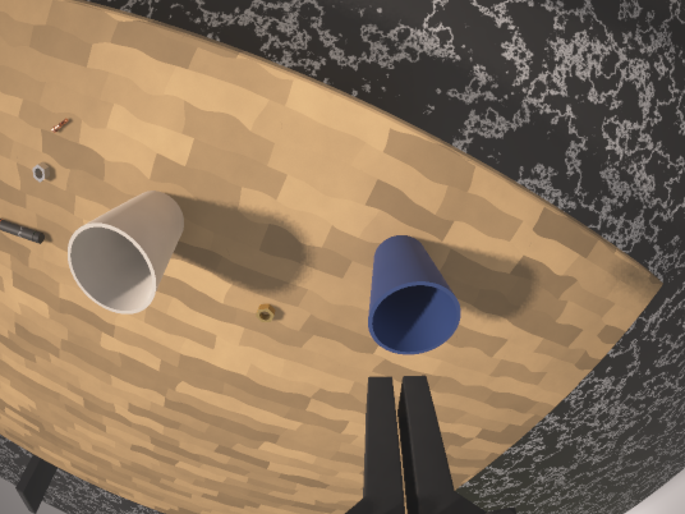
Please estimate how far the marker seen at (17, 230) lies from the nut seen at (263, 316).
1: 29 cm
2: 15 cm
=> 1
Please estimate how far the spot at pixel (275, 60) lies from the cup seen at (409, 307).
1: 87 cm
2: 26 cm
3: 15 cm
4: 48 cm
=> 1
Please estimate how far the spot at pixel (509, 287) lies from the spot at pixel (384, 258).
1: 15 cm
2: 8 cm
3: 26 cm
4: 5 cm
=> 1
Please estimate how far the spot at pixel (134, 129) lies from the spot at pixel (258, 345).
1: 24 cm
2: 16 cm
=> 1
Please estimate how far the spot at pixel (122, 21) lies from the spot at pixel (295, 468).
1: 59 cm
2: 122 cm
3: 85 cm
4: 176 cm
=> 1
